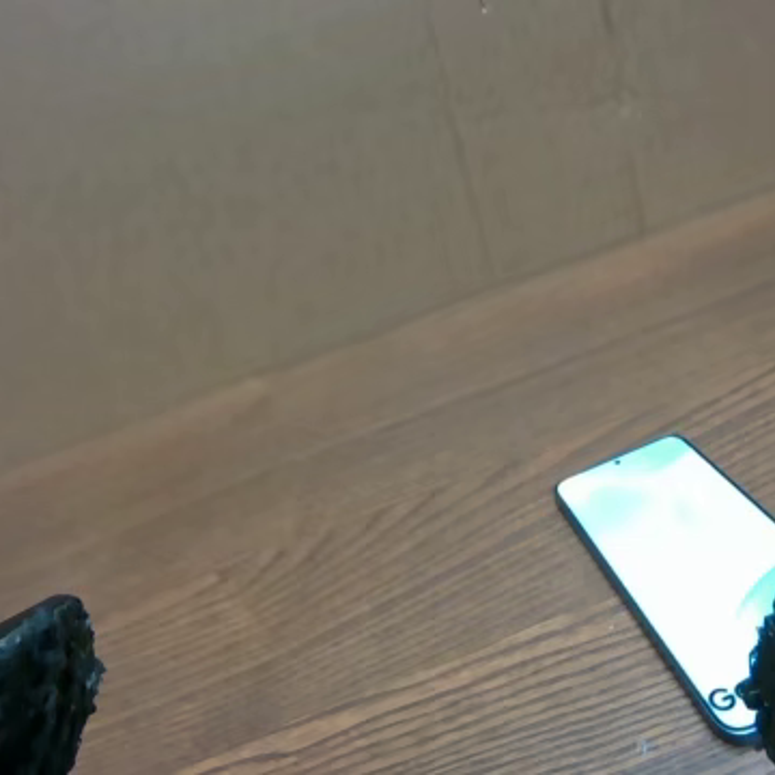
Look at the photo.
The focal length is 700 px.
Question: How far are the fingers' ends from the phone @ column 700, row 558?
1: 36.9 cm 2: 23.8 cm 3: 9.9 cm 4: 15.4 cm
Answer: 2: 23.8 cm

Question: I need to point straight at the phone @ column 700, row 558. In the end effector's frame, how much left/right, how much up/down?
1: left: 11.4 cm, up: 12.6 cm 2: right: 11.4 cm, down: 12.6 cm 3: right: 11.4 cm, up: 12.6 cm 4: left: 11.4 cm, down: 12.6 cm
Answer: 2: right: 11.4 cm, down: 12.6 cm

